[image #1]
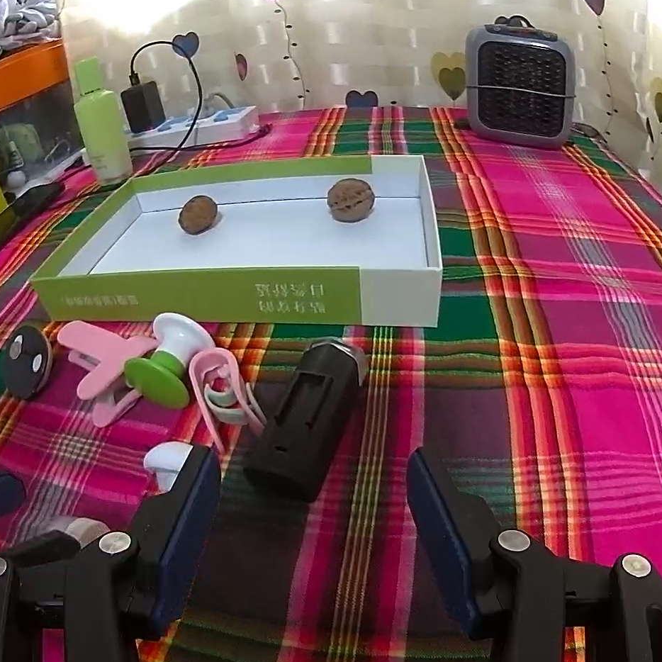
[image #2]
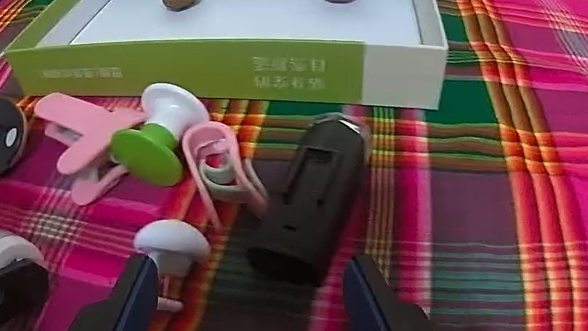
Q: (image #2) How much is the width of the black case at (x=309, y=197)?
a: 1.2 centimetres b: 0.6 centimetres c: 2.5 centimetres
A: c
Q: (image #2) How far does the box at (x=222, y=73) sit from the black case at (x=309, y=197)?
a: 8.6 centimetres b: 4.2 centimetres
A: a
